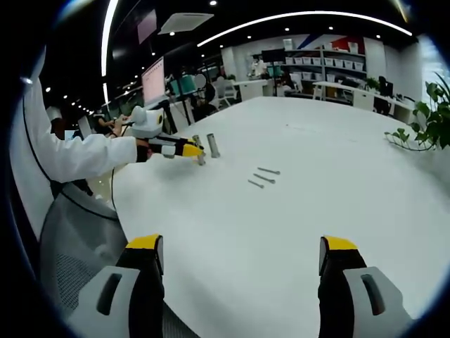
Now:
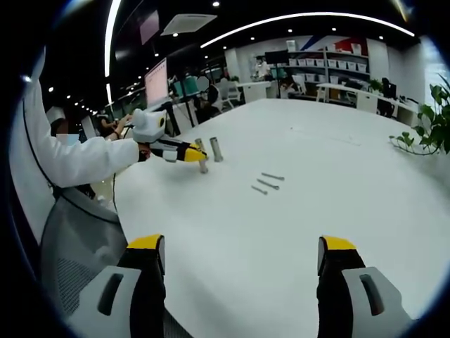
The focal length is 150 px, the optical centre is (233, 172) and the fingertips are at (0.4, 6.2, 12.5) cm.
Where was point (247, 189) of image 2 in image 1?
[244, 185]
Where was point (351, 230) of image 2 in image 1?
[348, 226]
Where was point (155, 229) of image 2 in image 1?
[153, 225]
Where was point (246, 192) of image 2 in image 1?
[243, 187]
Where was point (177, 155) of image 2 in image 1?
[175, 150]
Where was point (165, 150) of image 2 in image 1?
[164, 145]
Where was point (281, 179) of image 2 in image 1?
[277, 173]
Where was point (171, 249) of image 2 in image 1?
[170, 249]
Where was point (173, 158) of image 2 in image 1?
[171, 153]
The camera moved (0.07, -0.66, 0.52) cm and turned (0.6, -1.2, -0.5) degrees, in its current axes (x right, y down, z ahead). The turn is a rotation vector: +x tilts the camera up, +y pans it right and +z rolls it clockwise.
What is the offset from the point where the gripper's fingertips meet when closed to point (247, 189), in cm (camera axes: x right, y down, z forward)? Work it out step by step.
In image 1: (244, 185)
Lens distortion: small
With the camera's turn undone = (244, 185) rotated by (-0.6, 1.2, 0.5) degrees = (247, 187)
Shift in y = 187 − 189 = -2 px, too small to triangulate
Depth ≈ 29.1 cm
Right of the camera = (x − centre x) × depth / focal length = (247 − 233) × 29.1 / 150 = 2.7 cm
Down from the camera = (y − centre y) × depth / focal length = (189 − 172) × 29.1 / 150 = 3.3 cm
Offset = (right, down, depth) − fingertips = (2.7, 3.3, 29.1) − (0.4, 6.2, 12.5) = (2.3, -2.9, 16.6) cm
Between the fingers? no
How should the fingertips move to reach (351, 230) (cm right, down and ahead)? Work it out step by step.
In image 1: (348, 226)
Lens distortion: too large to triangulate
Depth ≈ 16.4 cm
Right of the camera ≈ 18.0 cm
Down from the camera ≈ 8.8 cm
Offset = (right, down, depth) − fingertips = (18.0, 8.8, 16.4) − (0.4, 6.2, 12.5) = (17.6, 2.6, 3.9) cm
Between the fingers? no
